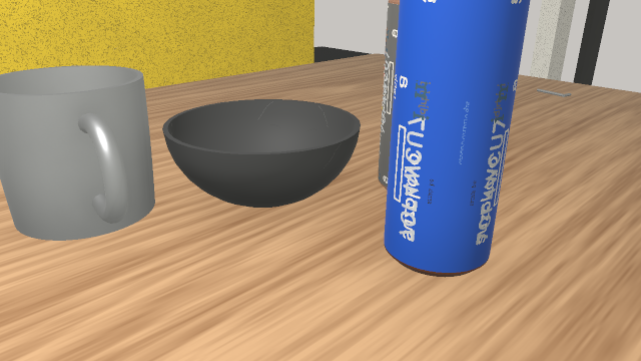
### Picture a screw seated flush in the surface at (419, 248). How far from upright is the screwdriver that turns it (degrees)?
90 degrees

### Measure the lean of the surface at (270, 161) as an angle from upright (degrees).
8 degrees

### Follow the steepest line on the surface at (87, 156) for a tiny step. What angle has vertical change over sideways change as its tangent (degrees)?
89 degrees

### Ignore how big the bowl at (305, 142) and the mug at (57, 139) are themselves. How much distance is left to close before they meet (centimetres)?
0.7 cm

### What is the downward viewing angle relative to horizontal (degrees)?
23 degrees

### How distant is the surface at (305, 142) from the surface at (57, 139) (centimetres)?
16.6 cm

